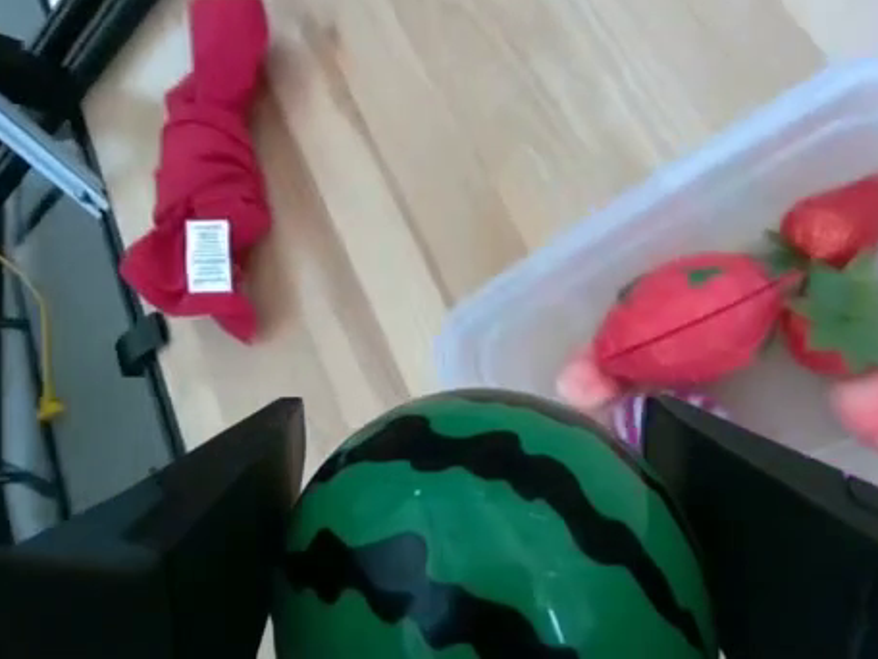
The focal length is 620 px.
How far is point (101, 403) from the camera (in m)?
1.890
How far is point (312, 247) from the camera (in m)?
0.379
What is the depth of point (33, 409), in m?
2.104
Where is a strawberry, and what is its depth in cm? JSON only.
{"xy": [838, 216], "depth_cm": 20.9}
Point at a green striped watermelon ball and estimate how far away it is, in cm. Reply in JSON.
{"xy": [497, 525], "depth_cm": 6.9}
